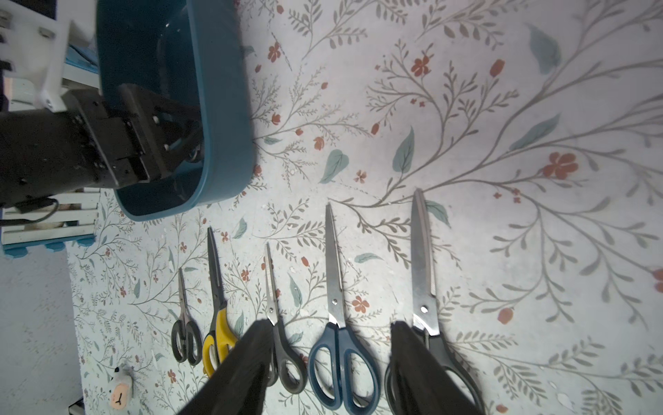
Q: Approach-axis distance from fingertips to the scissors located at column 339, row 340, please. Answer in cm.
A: 7
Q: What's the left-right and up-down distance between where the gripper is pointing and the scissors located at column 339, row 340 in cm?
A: 1 right, 10 down
